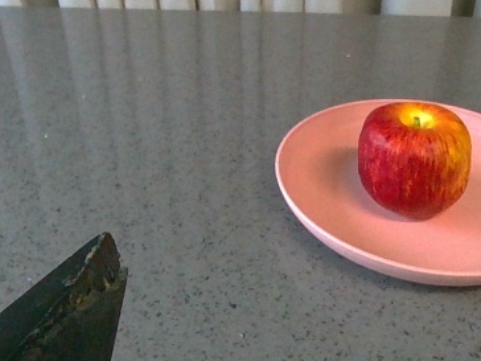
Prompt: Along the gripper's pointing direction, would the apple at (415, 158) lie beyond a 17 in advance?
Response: no

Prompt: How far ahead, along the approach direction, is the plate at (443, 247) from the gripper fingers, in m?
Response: 0.160 m

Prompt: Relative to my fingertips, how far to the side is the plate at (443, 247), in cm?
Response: right: 8.7 cm

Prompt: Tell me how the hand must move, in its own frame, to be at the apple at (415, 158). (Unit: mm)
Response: right: 66 mm, then down: 95 mm, then forward: 175 mm

